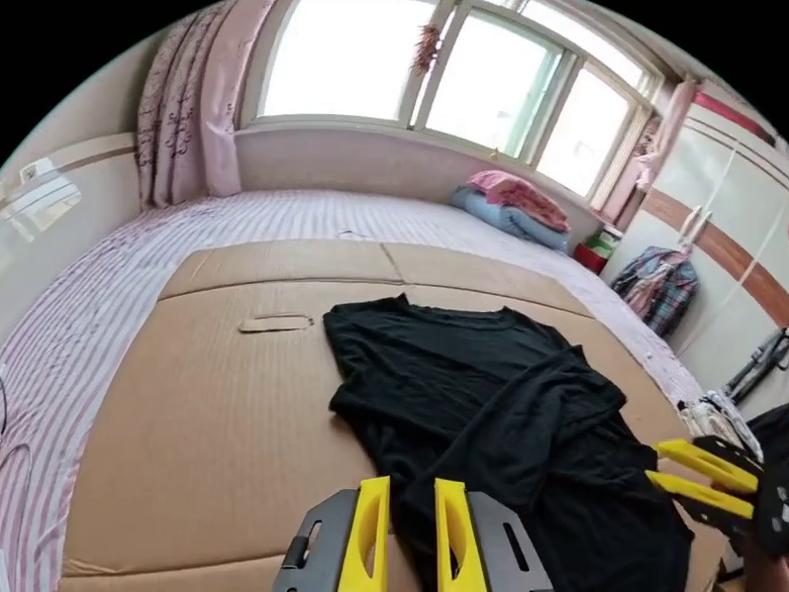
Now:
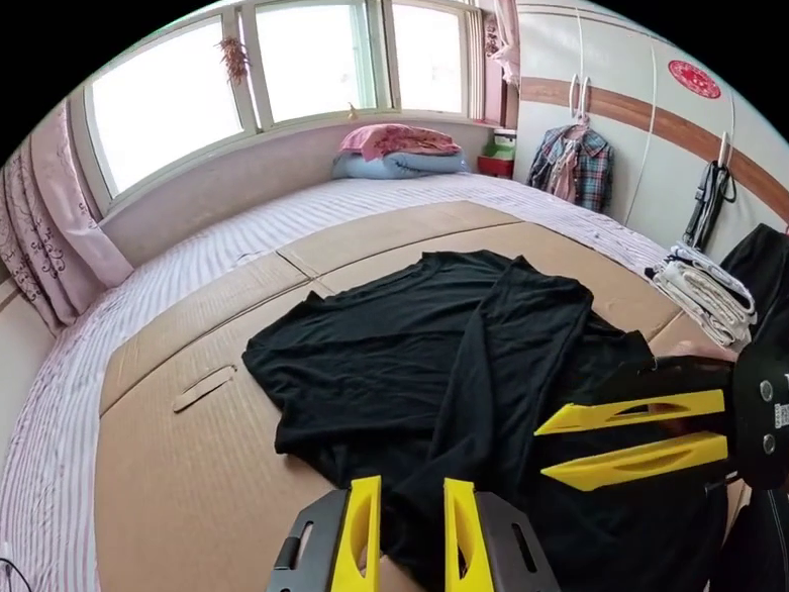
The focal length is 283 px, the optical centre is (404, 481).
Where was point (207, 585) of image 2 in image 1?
[208, 493]
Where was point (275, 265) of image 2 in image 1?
[376, 254]
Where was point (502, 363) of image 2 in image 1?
[539, 424]
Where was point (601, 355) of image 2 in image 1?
[617, 452]
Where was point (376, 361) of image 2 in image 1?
[439, 376]
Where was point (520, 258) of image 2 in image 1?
[579, 347]
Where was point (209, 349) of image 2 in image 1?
[292, 294]
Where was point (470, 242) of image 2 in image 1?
[544, 316]
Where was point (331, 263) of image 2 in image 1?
[425, 277]
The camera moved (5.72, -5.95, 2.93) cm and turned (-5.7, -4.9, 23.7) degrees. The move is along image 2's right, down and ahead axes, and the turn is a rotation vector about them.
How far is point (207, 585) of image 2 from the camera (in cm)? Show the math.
Match in image 1: (208, 493)
Lens distortion: too large to triangulate
Estimated depth: about 30.4 cm
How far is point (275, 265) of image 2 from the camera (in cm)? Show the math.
Match in image 1: (376, 254)
Lens distortion: too large to triangulate
Estimated depth: about 68.1 cm
